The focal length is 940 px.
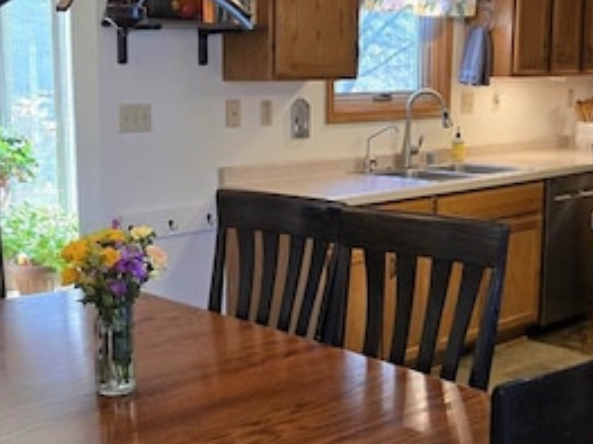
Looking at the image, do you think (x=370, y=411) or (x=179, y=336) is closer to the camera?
(x=370, y=411)

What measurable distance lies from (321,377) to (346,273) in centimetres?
46

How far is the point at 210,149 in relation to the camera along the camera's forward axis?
3962mm

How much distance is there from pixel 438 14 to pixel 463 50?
34cm

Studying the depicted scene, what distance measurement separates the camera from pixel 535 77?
5.35m

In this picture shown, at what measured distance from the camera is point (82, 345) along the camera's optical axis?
204 cm

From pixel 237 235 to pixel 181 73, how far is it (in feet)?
4.70

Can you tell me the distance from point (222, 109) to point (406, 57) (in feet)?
4.50

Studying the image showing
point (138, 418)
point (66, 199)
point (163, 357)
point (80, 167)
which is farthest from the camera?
point (66, 199)

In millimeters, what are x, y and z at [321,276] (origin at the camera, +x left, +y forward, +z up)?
(-60, 2351, -135)

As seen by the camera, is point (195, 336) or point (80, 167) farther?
point (80, 167)

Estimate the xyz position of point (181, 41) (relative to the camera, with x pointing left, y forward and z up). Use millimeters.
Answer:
(468, 3797, 731)

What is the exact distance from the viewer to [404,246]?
2144 millimetres

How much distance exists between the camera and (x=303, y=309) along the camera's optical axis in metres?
2.34

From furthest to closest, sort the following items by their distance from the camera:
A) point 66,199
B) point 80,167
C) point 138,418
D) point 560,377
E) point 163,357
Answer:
point 66,199
point 80,167
point 163,357
point 138,418
point 560,377

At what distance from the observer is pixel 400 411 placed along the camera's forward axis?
1.67 metres

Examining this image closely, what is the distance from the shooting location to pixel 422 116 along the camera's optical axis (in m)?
4.96

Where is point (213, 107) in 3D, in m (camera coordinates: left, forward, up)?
(0.35, 3.95, 0.48)

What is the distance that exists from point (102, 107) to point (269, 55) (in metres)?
0.70

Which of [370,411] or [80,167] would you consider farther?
[80,167]

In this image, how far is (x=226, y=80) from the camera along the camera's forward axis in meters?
3.95

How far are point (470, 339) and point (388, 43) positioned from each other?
1553mm

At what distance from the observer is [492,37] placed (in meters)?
5.00
